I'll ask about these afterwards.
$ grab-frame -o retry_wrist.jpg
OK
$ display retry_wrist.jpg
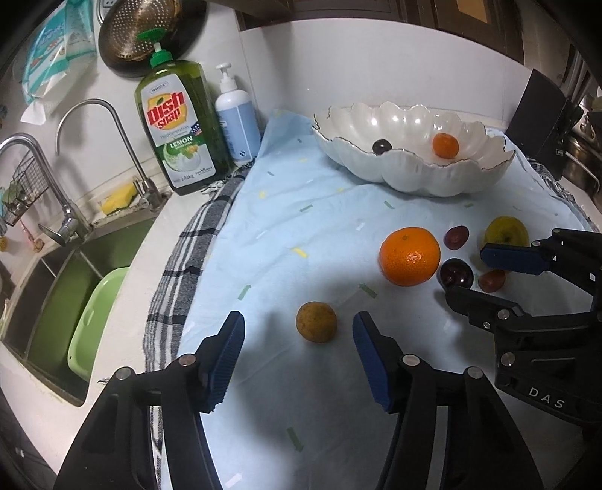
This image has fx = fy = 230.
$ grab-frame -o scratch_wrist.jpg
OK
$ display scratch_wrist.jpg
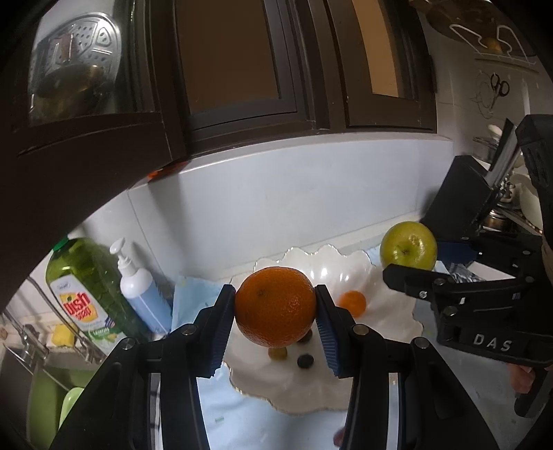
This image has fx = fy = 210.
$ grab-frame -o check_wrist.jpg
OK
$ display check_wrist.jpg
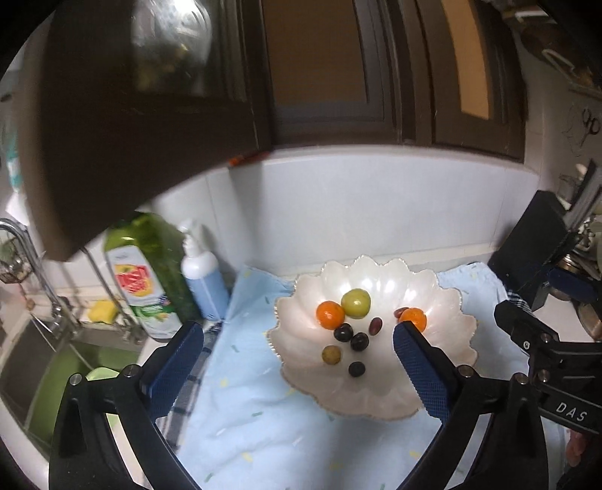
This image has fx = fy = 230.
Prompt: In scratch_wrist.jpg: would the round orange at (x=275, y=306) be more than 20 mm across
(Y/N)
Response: Y

